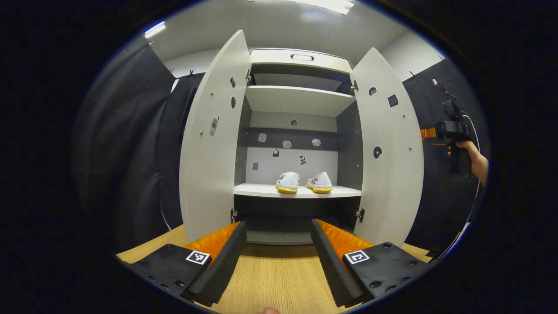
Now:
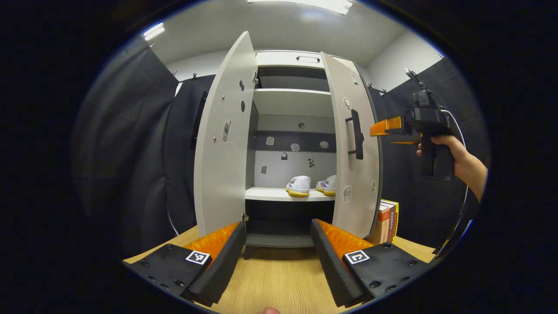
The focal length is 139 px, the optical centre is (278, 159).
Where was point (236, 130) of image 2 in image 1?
[225, 125]
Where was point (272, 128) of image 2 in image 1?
[264, 125]
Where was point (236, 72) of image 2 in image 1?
[227, 69]
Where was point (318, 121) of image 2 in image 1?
[311, 118]
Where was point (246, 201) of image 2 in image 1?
[235, 197]
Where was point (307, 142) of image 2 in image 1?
[299, 139]
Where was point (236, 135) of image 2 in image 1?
[224, 131]
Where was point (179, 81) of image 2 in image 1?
[176, 78]
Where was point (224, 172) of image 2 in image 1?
[211, 167]
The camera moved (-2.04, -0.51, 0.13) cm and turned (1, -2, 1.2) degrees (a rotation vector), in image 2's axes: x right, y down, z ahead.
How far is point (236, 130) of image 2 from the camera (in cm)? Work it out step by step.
In image 1: (225, 125)
Lens distortion: too large to triangulate
Estimated depth ≈ 35.0 cm
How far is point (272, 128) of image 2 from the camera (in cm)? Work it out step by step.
In image 1: (264, 125)
Lens distortion: small
Corrected for the turn = (264, 125) rotated by (-1, 2, -1.2) degrees = (268, 128)
Disparity in x = 268 - 272 = -4 px, too small to triangulate
Estimated depth ≈ 74.8 cm
